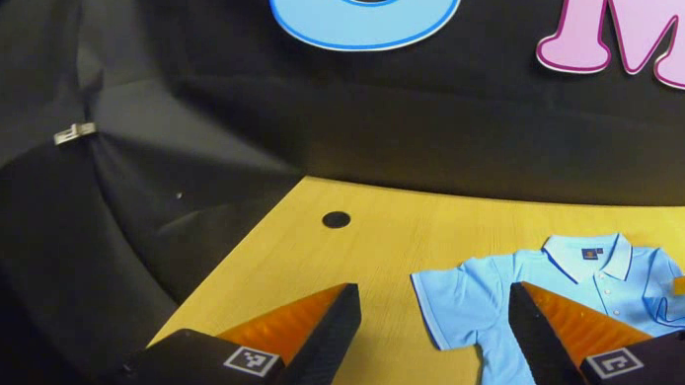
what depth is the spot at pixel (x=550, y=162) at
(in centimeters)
45.3 centimeters

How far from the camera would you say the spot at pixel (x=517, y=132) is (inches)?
16.9 inches

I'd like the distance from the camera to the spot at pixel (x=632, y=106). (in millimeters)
312 millimeters

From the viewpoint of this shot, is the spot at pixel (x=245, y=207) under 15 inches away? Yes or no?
No

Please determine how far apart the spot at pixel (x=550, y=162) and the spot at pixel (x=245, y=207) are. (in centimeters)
65.5 centimeters

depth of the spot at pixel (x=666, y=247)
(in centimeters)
34.9 centimeters

